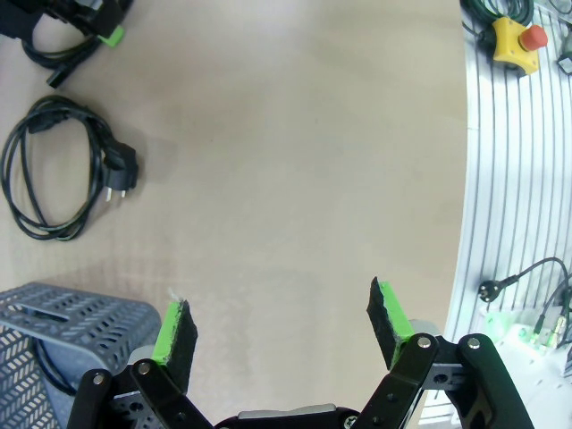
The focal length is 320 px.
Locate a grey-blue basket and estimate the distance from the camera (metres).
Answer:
[62, 313], 0.240 metres

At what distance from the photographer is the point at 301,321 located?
313 mm

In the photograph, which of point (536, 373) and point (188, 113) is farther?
point (536, 373)

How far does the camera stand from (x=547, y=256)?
45.1 centimetres

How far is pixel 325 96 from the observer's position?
28.8cm

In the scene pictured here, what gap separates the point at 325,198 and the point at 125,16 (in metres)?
0.296

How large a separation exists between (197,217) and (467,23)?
52.0 centimetres

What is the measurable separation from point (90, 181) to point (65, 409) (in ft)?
1.110

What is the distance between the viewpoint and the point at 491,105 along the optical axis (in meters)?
0.426

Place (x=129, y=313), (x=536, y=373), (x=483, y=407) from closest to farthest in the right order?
(x=483, y=407), (x=129, y=313), (x=536, y=373)

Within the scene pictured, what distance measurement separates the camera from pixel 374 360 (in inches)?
12.51

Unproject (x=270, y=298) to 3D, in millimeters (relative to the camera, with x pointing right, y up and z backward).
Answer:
(-16, -77, -310)

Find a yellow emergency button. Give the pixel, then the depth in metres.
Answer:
(513,44), 0.359 metres

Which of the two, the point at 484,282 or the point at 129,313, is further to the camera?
the point at 484,282

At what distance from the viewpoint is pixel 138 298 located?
0.311m

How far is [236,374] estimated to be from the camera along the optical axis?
321 millimetres

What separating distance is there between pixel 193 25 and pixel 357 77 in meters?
0.174

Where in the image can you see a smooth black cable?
[54,170]

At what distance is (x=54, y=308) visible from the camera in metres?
0.245

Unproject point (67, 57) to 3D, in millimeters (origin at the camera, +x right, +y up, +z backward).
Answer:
(-244, 179, -269)
